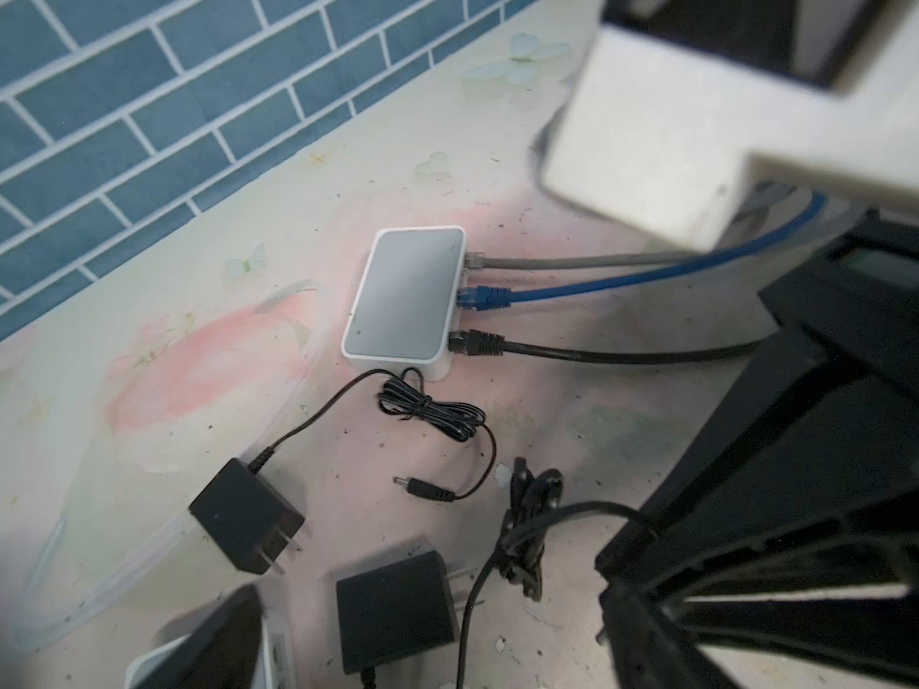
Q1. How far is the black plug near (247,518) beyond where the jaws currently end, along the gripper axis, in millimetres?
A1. 91 millimeters

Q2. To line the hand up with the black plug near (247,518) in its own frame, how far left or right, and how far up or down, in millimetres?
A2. left 94 millimeters, then down 66 millimeters

